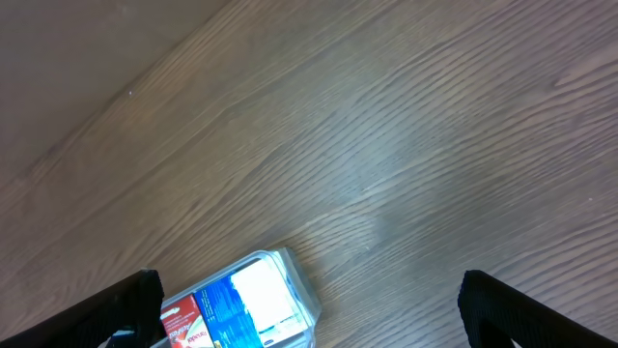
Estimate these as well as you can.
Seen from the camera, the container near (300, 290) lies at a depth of 0.429 meters.
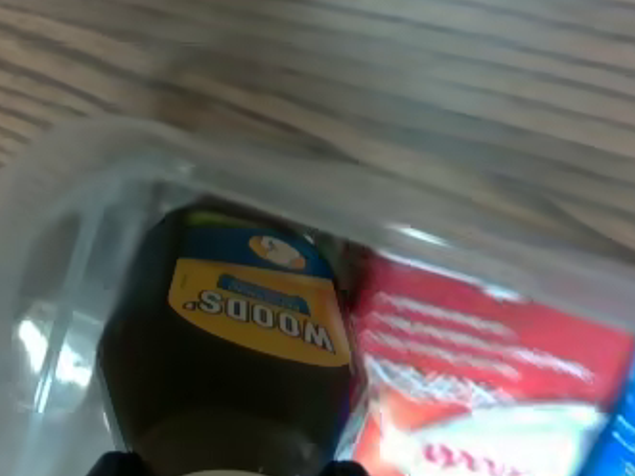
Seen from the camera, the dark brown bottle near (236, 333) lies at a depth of 0.106 meters.
